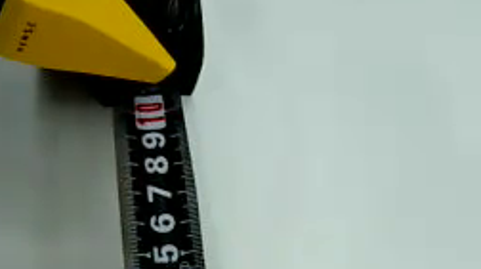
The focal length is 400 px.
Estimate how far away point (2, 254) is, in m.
0.139
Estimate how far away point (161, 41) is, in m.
0.120
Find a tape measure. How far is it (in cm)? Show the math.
Position in the image: (163, 233)
Endpoints: (126, 258), (200, 250)
Size in the image = √((200 − 126)² + (258 − 250)²) = 74 px
True size ≈ 2.2 cm
Depth = focal length × true size / size in the image = 400 × 2.2 / 74 = 11.9 cm
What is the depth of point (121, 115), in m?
0.135
